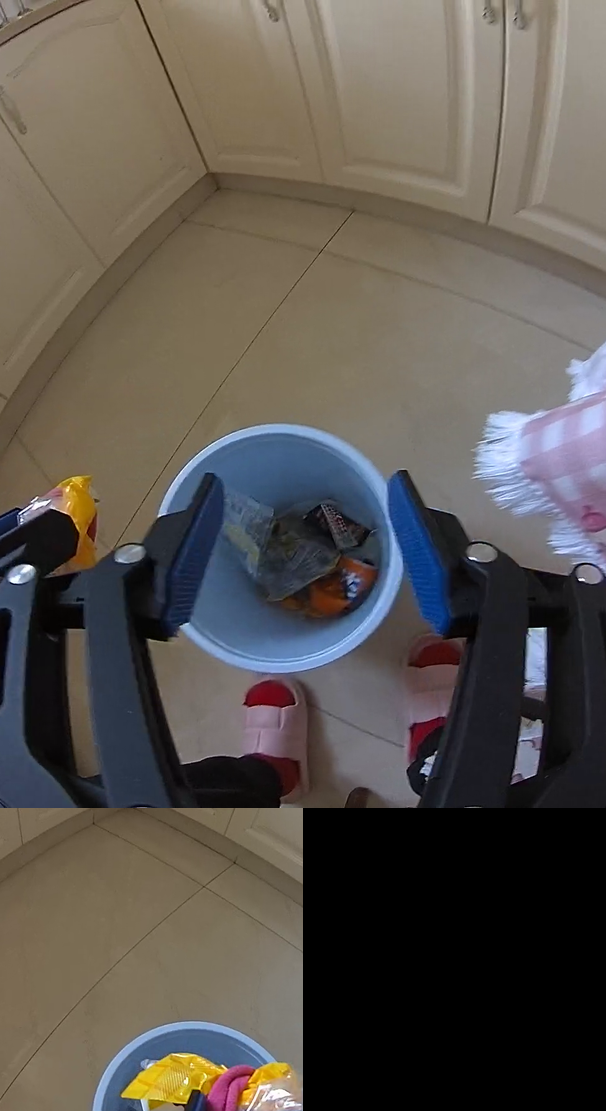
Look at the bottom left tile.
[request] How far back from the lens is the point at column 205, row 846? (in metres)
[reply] 1.016
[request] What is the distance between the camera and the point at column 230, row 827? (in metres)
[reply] 0.887
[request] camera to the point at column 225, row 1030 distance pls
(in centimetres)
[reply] 37.4
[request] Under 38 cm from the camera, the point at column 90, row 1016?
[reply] no
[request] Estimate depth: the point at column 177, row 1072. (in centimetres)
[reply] 14.8
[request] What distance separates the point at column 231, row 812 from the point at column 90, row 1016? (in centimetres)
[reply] 67.2
